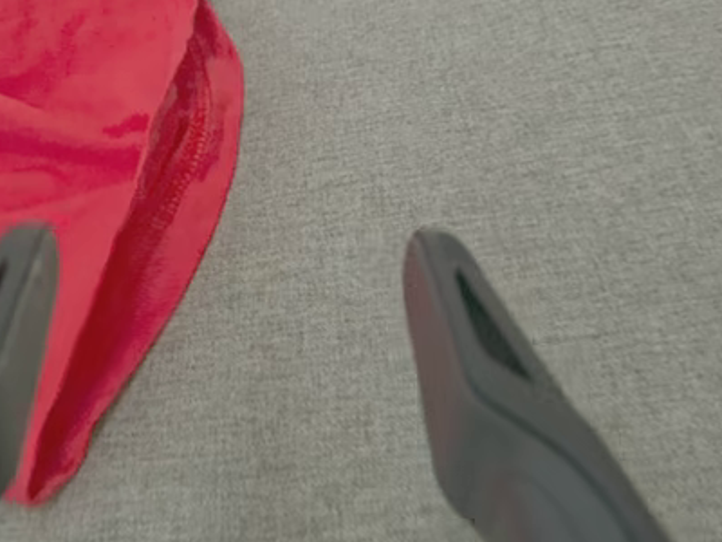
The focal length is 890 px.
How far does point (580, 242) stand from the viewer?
0.207 meters

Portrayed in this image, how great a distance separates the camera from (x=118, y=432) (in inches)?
8.09

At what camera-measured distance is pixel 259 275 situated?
225 mm

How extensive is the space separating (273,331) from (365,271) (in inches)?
1.05

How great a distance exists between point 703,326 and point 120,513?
0.127 m

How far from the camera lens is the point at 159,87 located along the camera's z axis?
0.263 metres

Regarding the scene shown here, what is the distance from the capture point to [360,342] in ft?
0.674

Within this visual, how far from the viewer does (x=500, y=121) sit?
0.242m

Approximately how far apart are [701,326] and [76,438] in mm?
137

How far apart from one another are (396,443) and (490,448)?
0.345 feet

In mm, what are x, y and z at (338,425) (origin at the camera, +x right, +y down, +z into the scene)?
(-5, 33, 193)

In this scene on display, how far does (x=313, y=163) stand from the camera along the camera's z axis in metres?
0.249

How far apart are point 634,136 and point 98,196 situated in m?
0.143

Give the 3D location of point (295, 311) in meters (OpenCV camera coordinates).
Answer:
(-0.016, 0.010, 0.215)

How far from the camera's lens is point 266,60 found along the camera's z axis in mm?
290

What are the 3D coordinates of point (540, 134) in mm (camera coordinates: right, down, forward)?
(45, -35, 234)

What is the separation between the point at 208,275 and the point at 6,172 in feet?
0.256

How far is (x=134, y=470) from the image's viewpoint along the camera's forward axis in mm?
199
